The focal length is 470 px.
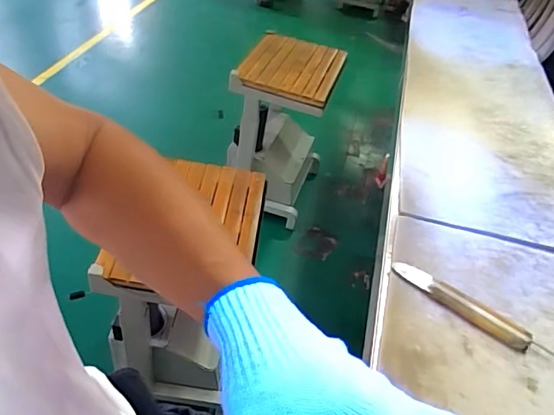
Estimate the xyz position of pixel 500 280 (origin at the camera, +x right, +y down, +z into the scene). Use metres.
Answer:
(0.280, 0.093, 0.592)

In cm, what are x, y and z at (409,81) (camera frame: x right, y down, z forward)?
(27.6, -26.1, 100.1)

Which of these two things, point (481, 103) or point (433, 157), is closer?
point (433, 157)

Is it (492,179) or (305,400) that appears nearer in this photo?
(305,400)

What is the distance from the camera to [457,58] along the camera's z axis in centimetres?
114.2

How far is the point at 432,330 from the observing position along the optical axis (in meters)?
0.52

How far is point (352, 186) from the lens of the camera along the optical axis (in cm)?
193.1

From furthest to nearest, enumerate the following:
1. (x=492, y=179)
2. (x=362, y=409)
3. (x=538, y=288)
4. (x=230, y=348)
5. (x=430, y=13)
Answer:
(x=430, y=13), (x=492, y=179), (x=538, y=288), (x=230, y=348), (x=362, y=409)

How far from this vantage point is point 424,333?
20.47 inches

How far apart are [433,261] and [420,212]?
0.289 feet

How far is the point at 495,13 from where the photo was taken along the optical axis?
1.36 meters

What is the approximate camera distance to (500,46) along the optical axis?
3.893 ft

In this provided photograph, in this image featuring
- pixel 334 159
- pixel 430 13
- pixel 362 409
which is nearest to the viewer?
pixel 362 409

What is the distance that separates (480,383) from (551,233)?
0.29m

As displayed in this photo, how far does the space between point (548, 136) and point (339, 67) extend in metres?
0.86

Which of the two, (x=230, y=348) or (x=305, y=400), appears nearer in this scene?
(x=305, y=400)

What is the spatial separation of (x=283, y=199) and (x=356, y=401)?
1.43 metres

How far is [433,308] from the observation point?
0.54 m

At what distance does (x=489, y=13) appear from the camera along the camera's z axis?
1.35m

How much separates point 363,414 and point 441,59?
1.04 m

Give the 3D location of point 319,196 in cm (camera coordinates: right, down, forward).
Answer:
(17.0, -4.1, 187.1)

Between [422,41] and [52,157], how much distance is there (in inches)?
40.54

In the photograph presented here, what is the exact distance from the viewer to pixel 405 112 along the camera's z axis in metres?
0.89
